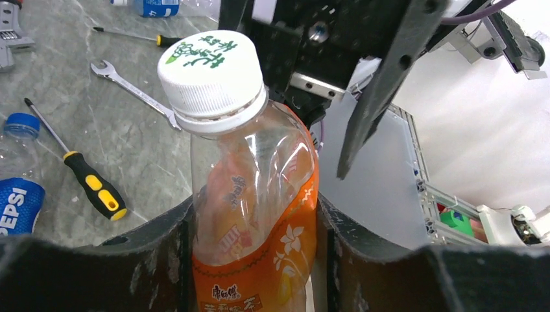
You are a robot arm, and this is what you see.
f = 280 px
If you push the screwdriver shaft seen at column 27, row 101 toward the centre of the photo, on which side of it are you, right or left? left
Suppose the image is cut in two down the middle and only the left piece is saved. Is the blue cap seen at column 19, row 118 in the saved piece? yes
